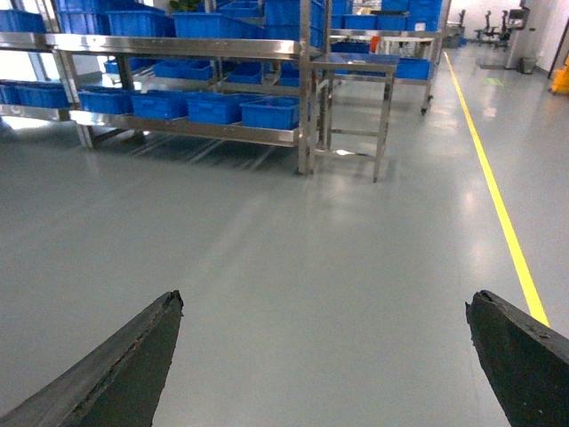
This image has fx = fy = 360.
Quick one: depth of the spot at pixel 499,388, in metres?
0.09 meters

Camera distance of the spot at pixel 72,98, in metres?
2.86 meters

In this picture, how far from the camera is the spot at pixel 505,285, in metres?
1.60 meters

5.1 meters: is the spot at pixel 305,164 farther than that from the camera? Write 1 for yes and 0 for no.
0

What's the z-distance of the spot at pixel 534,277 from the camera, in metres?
1.65 meters

